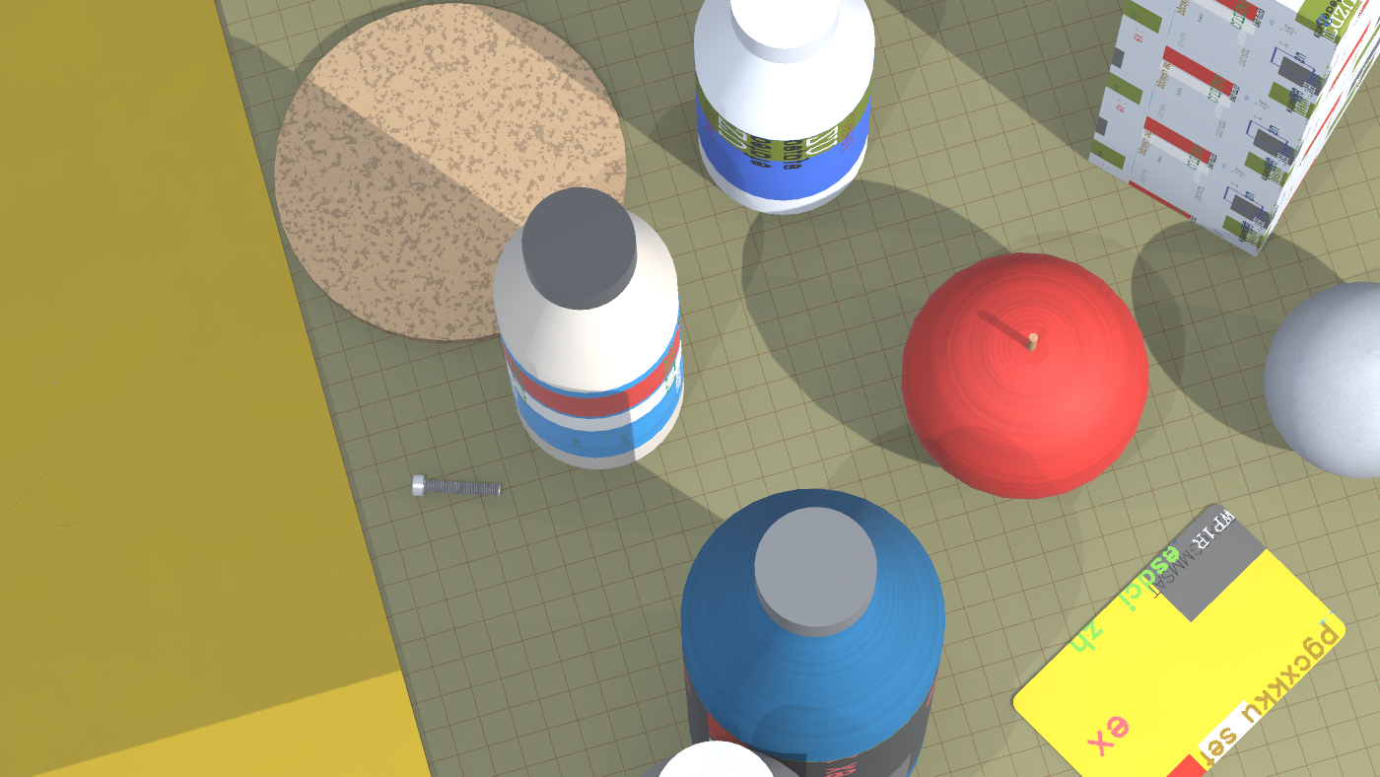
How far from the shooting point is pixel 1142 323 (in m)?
1.334

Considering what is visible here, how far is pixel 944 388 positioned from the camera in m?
1.272

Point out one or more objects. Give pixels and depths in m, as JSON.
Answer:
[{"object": "coaster", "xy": [436, 162], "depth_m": 1.345}, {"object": "card", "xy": [1181, 658], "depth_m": 1.308}]

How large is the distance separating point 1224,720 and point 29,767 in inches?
31.94

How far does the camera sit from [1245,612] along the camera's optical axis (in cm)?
131.1

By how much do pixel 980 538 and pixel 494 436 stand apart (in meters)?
0.146

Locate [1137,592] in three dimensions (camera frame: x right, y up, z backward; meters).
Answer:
(0.130, -0.059, -1.313)

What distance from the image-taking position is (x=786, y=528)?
110.9 centimetres

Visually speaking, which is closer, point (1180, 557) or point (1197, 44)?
point (1197, 44)

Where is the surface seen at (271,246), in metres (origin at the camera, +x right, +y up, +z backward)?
(-0.189, 0.064, -2.036)

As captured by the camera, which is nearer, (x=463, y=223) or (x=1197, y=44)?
(x=1197, y=44)

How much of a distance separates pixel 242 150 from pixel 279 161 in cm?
70.7

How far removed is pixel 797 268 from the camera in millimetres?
1340

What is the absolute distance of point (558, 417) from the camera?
1272mm

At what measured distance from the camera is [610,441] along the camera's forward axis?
50.91 inches

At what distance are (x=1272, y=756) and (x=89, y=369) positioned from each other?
33.52 inches

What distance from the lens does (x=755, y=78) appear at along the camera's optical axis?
1249 mm
